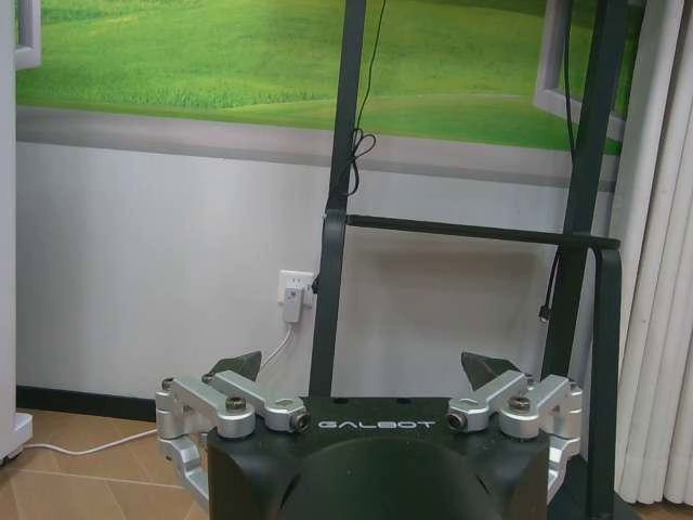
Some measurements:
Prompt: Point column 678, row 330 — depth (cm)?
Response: It's about 87.5 cm away.

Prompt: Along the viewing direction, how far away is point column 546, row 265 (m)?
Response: 1.024 m or so.

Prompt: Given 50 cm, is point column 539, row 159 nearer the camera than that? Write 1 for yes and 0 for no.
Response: 0

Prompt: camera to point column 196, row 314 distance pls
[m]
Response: Its depth is about 1.069 m.

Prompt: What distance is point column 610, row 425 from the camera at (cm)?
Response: Maybe 75.9 cm.

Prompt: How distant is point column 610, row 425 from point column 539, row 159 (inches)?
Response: Around 23.1 in.

